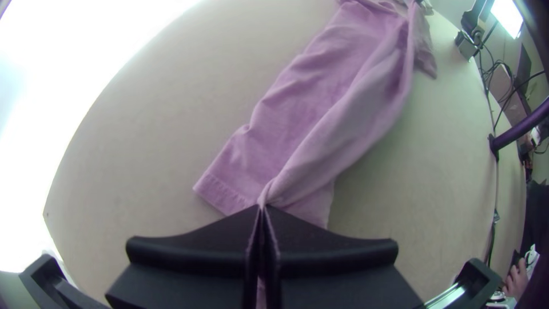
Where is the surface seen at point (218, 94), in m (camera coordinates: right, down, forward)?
(-0.053, -0.079, 0.234)

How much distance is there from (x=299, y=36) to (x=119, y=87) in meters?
0.31

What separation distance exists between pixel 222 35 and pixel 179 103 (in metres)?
0.14

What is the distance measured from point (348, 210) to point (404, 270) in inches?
4.36

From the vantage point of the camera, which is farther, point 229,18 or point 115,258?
point 229,18

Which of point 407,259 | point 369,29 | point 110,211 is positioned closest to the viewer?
point 407,259

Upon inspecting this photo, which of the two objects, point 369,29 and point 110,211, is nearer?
point 110,211

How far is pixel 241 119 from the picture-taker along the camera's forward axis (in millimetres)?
221

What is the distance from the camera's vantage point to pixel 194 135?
0.713 feet

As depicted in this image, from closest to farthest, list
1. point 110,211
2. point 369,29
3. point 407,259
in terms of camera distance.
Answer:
1. point 407,259
2. point 110,211
3. point 369,29

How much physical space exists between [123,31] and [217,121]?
400 mm

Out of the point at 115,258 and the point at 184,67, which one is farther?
the point at 184,67

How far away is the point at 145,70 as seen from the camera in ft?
0.86

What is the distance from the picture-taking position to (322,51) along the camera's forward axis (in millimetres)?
222

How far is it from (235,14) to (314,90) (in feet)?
0.78

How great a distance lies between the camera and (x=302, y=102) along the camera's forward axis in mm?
203

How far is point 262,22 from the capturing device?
28.1 cm

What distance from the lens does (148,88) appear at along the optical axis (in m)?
0.25

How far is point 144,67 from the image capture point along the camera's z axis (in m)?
0.27

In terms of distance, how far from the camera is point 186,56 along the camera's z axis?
0.26 meters

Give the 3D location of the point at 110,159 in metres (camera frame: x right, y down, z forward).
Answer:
(-0.207, 0.001, 0.215)

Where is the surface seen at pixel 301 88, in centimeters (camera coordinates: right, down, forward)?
(4.6, -7.8, 20.7)

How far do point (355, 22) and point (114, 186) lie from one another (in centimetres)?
44.8
